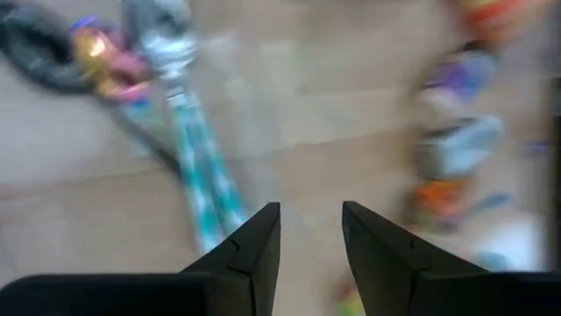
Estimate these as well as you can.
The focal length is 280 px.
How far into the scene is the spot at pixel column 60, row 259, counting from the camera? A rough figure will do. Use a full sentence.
In camera coordinates, the spot at pixel column 60, row 259 has a depth of 0.18 m.

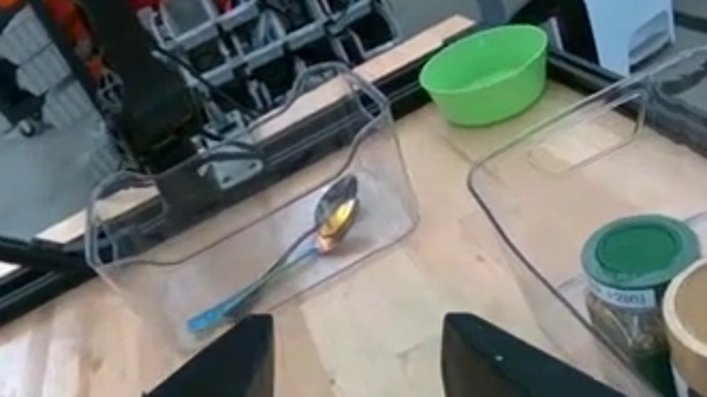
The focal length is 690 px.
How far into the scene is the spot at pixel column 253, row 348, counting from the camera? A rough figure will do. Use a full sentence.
In camera coordinates, the spot at pixel column 253, row 348 has a depth of 0.09 m.

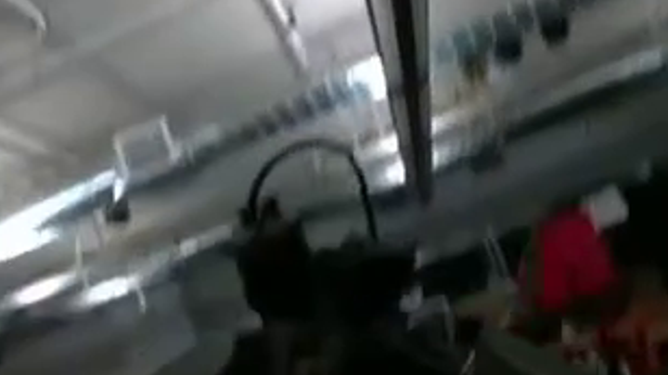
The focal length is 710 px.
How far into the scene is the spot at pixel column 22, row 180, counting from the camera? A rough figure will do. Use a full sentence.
In camera coordinates, the spot at pixel column 22, row 180 has a depth of 4.10 m.

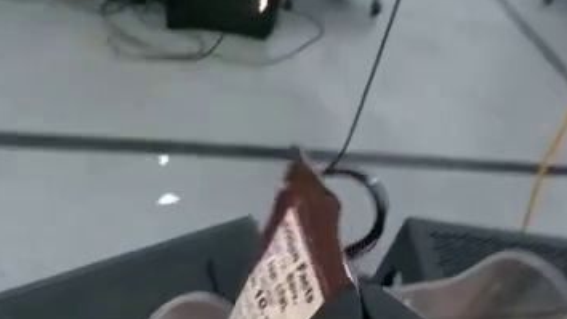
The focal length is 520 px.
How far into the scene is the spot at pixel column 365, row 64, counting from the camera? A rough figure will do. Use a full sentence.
In camera coordinates, the spot at pixel column 365, row 64 has a depth of 2.38 m.

